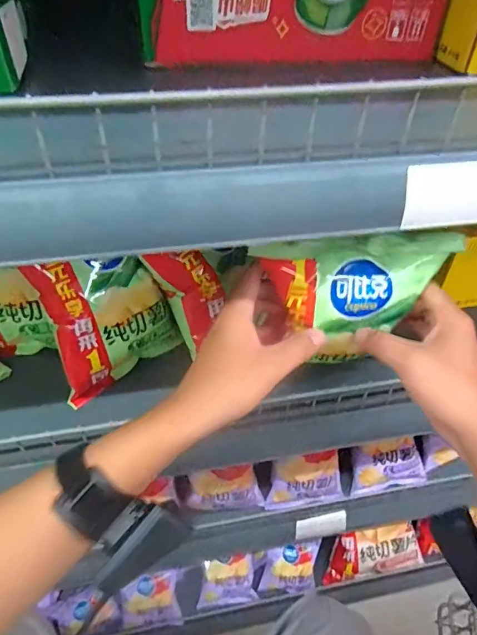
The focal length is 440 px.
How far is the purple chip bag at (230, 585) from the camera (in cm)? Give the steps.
Edges: (199, 596), (257, 596)
True size ≈ 11.4 cm
Size in pixels = 257 - 199 = 58 px
Distance = focal length · true size / size in pixels = 440 · 11.4 / 58 = 86.5 cm
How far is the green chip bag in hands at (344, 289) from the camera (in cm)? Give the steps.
Edges: (247, 254), (464, 235)
True size ≈ 18.4 cm
Size in pixels = √((464 - 247)² + (254 - 235)²) = 218 px
Distance = focal length · true size / size in pixels = 440 · 18.4 / 218 = 37.1 cm
